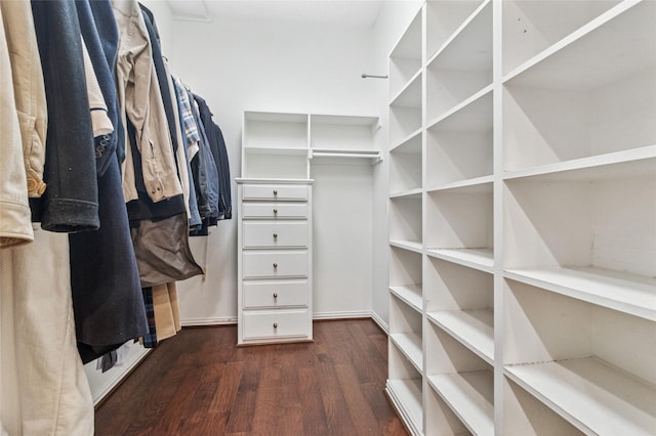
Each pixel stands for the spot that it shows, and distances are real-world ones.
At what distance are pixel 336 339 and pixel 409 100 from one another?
1.76 meters

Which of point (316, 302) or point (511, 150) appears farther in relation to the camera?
point (316, 302)

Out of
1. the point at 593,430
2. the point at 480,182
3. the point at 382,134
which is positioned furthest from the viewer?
the point at 382,134

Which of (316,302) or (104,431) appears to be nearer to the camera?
(104,431)

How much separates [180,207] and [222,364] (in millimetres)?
1328

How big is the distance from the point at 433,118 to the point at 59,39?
114 cm

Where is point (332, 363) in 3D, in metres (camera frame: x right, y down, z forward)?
(0.03, 0.96, 1.80)

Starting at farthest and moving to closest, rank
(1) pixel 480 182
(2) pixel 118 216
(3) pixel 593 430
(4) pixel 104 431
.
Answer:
(4) pixel 104 431 → (1) pixel 480 182 → (2) pixel 118 216 → (3) pixel 593 430

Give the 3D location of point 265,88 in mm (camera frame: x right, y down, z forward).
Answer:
(-562, -1175, 2494)

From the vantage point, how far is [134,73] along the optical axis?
2.93 ft

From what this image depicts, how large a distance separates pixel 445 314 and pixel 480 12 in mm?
1041

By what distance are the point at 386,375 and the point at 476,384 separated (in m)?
0.72

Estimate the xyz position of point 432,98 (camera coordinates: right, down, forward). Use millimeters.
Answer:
(435, -500, 1152)

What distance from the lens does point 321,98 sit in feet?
8.36

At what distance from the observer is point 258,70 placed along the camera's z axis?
8.17 ft

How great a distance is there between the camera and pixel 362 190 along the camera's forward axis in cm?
261

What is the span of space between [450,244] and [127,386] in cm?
194

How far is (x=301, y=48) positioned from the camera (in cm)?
253

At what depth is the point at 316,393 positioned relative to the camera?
1.50 m

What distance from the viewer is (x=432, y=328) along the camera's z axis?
1.12 meters

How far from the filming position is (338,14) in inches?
94.9

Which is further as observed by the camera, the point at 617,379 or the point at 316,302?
the point at 316,302

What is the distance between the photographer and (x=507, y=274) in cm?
72
